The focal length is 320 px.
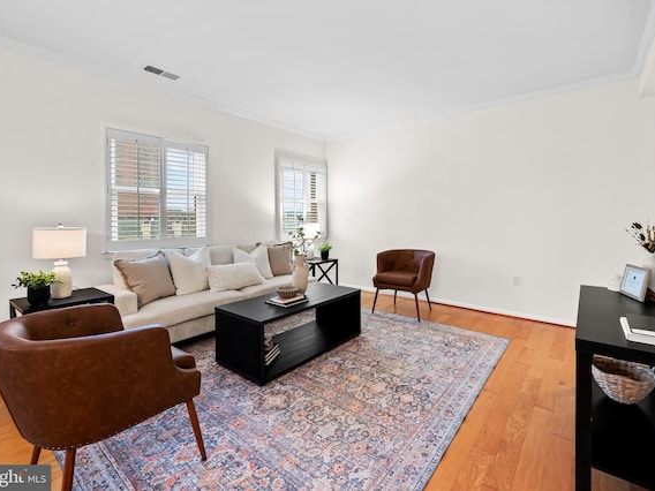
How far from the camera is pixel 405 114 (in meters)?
4.52

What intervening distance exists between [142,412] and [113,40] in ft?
9.63

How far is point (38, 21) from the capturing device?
2.52 m

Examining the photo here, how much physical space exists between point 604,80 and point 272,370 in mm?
4341

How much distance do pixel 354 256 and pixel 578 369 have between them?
4.39 metres

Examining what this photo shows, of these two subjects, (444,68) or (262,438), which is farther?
(444,68)

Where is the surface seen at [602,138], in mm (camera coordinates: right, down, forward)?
(2923, -1132, 3314)

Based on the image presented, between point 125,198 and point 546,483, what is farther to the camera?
point 125,198

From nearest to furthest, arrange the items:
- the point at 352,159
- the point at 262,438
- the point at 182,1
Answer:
the point at 262,438
the point at 182,1
the point at 352,159

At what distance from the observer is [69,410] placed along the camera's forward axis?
1299 mm

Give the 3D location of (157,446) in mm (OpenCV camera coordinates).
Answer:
(-931, 1106, 1816)

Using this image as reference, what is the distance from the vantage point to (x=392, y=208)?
5.09 m

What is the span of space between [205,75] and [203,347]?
9.04 feet

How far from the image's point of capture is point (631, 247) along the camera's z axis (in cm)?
323

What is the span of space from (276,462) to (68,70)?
12.3ft

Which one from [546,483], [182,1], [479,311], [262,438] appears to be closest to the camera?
[546,483]

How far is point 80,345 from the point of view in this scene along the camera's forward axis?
1.28 meters

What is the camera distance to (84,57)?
120 inches

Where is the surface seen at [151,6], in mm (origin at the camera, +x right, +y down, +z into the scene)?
(-1232, -1684, 2328)

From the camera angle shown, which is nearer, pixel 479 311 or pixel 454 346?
pixel 454 346

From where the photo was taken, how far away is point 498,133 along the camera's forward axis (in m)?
4.00

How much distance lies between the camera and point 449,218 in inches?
177

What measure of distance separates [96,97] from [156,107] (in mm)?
563
